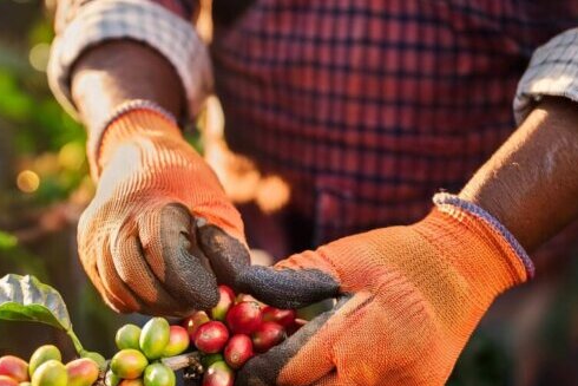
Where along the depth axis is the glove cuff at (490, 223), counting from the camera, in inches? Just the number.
26.0
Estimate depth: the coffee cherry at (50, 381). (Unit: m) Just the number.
0.543
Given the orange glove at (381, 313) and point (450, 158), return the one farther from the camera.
point (450, 158)
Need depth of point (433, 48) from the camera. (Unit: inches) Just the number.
31.5
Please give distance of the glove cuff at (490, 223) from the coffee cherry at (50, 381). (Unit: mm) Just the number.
255
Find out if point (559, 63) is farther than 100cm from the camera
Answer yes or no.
No.
